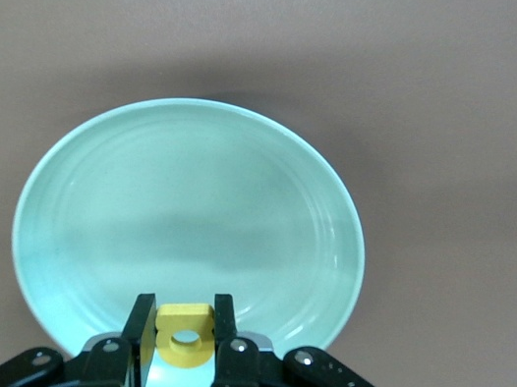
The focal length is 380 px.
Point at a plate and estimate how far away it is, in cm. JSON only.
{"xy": [179, 199], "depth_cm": 22.3}
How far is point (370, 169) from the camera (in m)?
0.217
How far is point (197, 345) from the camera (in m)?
0.159
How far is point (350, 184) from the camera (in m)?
0.221
